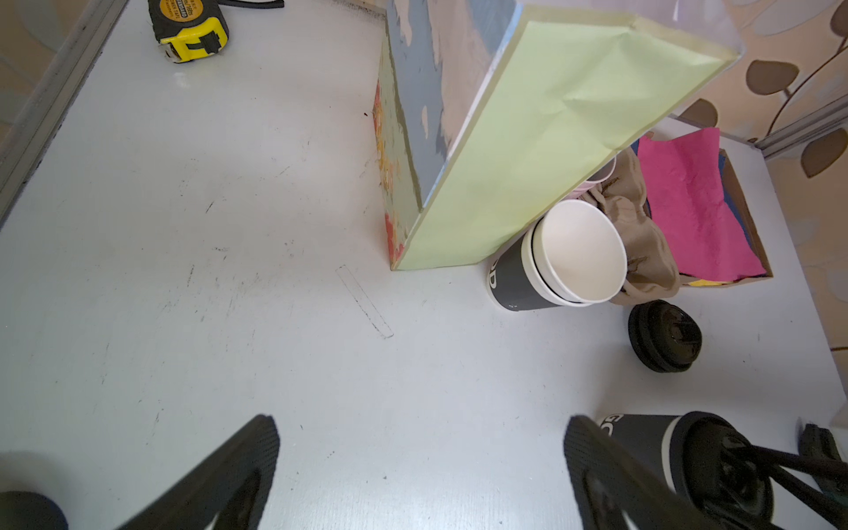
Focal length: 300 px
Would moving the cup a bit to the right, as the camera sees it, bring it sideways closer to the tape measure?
No.

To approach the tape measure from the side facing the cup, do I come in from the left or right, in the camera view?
Right.

